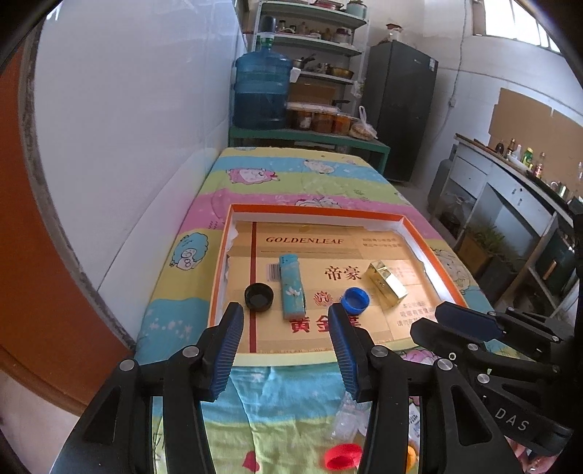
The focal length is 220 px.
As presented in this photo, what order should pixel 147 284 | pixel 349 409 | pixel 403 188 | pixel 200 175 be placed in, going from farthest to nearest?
pixel 403 188
pixel 200 175
pixel 147 284
pixel 349 409

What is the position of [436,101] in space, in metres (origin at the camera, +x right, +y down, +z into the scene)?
(1.543, -1.530, 1.555)

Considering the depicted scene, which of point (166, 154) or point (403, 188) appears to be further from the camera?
point (403, 188)

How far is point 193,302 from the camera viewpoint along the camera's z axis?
0.731 ft

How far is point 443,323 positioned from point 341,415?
10.7 cm

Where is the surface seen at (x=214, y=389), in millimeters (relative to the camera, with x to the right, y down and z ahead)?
(-26, 49, 65)

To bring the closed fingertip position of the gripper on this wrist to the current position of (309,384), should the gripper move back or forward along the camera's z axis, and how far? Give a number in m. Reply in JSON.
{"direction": "forward", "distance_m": 0.041}

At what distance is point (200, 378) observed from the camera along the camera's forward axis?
66 mm

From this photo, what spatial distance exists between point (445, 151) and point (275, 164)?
2058 mm

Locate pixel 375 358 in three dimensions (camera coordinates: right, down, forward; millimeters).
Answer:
(33, 41, 73)

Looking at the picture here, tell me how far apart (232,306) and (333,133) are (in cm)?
113.4

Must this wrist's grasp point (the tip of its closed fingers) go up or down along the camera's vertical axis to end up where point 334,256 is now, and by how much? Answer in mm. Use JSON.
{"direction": "up", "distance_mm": 25}

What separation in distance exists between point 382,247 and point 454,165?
4.556ft

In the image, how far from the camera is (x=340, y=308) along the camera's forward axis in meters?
0.11

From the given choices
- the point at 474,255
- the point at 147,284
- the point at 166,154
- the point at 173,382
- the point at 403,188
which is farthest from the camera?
the point at 403,188

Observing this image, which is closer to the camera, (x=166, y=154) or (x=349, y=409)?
(x=349, y=409)

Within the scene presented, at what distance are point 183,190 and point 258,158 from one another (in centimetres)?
31.9

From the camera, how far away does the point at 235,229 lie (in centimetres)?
32.8

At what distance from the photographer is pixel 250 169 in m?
0.53

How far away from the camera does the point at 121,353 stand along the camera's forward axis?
0.488 ft

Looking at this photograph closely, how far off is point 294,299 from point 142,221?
0.19 m

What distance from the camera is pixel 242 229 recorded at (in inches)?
13.03

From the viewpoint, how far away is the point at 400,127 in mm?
1723

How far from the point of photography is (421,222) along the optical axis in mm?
433

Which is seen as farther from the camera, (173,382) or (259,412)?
(259,412)

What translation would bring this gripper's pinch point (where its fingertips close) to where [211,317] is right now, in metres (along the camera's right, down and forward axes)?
(-0.065, 0.023, 0.049)

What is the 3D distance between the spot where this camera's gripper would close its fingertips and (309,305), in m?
0.11
